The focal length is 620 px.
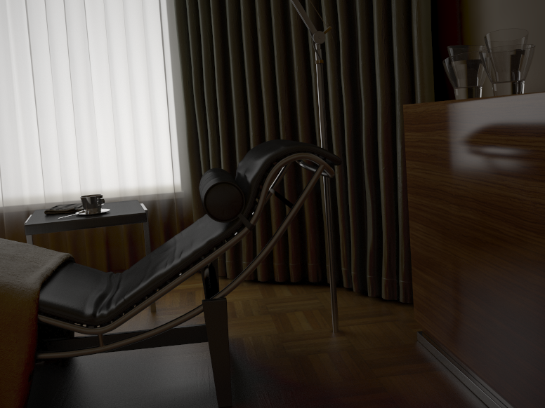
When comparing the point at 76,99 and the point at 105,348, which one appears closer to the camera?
the point at 105,348

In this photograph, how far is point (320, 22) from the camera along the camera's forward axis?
9.87 ft

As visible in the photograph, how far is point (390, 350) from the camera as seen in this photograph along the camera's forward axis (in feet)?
7.67

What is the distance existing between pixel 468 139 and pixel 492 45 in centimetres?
29

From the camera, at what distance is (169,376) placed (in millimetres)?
2217

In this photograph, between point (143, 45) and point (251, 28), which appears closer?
point (251, 28)

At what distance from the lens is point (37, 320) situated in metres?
1.86

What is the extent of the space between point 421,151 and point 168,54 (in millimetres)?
1947

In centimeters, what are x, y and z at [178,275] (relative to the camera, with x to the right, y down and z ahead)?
(-29, 22, 193)

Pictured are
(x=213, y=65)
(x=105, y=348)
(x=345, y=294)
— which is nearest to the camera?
(x=105, y=348)

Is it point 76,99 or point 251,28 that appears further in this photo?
point 76,99

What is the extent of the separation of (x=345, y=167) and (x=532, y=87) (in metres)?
1.02

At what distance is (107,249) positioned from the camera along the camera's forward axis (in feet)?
12.1

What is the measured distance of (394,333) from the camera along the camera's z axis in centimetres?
251

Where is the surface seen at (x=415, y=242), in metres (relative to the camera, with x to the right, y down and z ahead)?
(0.52, 0.14, 2.30)

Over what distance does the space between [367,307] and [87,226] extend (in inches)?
50.8

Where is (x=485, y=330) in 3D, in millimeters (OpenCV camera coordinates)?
(602, 357, 1800)

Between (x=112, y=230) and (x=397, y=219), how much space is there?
1756 millimetres

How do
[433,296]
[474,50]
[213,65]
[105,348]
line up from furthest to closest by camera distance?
[213,65] > [433,296] > [474,50] > [105,348]

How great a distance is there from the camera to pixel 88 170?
3608 mm

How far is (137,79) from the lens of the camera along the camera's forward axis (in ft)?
11.8

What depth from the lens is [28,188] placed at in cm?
360

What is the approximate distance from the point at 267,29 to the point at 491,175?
1792 millimetres
